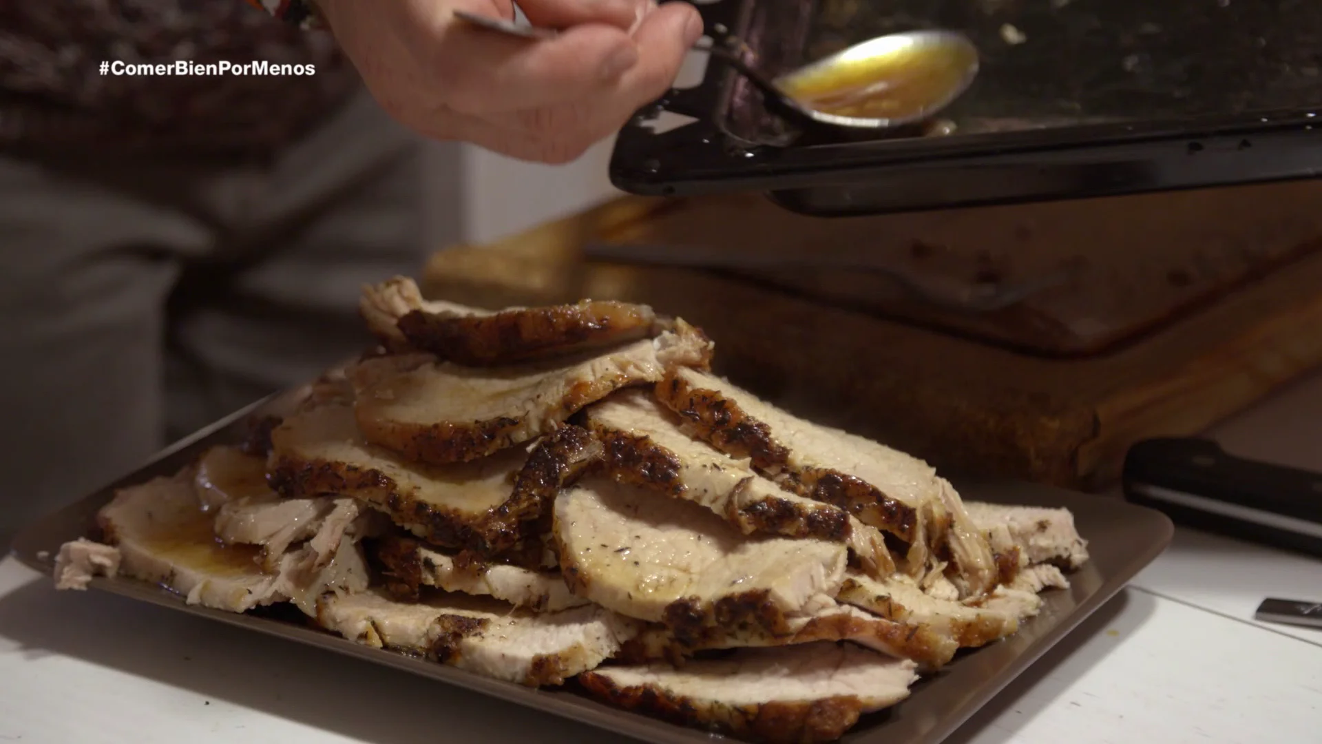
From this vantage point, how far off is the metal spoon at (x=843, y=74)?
73.8cm

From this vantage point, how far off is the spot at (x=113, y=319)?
85.0cm

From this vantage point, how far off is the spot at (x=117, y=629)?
61.0cm

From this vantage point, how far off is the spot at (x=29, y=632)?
61.2cm

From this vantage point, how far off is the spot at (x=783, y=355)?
71.4cm

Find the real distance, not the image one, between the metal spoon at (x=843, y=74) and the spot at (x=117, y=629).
33.5cm

